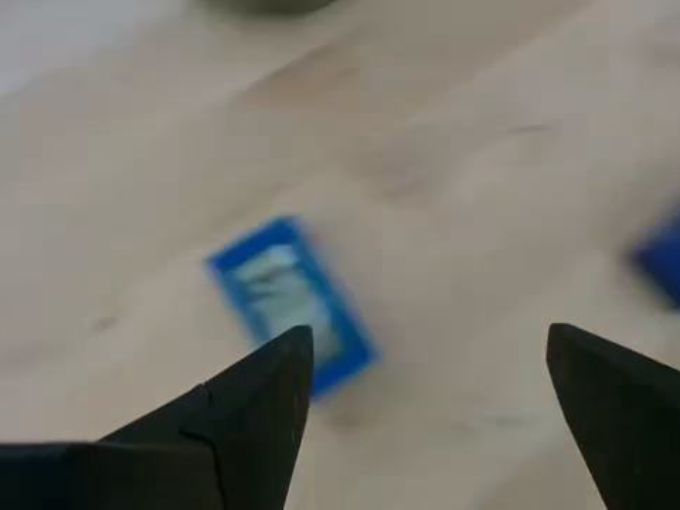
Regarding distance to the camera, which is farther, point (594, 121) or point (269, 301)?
point (594, 121)

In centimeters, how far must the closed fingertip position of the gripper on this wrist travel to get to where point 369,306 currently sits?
7.5

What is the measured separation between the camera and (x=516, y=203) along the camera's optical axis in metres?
0.190

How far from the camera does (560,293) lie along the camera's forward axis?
0.181m

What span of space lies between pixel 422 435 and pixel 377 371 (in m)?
0.029

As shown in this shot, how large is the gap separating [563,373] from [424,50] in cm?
16.3

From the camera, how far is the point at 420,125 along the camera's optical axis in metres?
0.198

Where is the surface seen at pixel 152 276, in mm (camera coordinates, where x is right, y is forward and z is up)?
(-72, 186, -9)

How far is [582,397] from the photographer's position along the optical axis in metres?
0.085

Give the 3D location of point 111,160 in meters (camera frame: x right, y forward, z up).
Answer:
(-0.093, 0.197, 0.038)

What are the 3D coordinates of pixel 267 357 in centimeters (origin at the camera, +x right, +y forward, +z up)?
(-1.3, 8.7, -1.9)

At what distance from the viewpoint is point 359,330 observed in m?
0.168

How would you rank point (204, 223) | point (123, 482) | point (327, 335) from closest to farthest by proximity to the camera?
point (123, 482), point (327, 335), point (204, 223)

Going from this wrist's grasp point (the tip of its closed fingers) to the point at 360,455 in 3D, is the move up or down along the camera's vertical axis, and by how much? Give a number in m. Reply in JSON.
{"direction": "down", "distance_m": 0.055}

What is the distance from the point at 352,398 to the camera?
175 mm

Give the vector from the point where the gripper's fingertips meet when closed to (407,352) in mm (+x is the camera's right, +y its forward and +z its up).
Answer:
(5, 70, -18)

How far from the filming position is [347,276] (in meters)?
0.185

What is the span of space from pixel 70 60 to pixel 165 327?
0.123 meters

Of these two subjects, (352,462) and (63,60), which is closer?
(352,462)

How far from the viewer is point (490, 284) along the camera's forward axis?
0.183m

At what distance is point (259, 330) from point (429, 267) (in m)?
0.071

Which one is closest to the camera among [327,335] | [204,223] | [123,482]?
[123,482]

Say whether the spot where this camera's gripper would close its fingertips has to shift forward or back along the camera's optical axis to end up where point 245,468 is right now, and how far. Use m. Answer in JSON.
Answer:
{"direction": "back", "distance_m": 0.038}

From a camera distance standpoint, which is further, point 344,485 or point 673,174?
point 673,174

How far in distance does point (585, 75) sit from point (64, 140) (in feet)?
0.750

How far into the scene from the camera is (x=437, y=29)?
207mm

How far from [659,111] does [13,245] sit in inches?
11.05
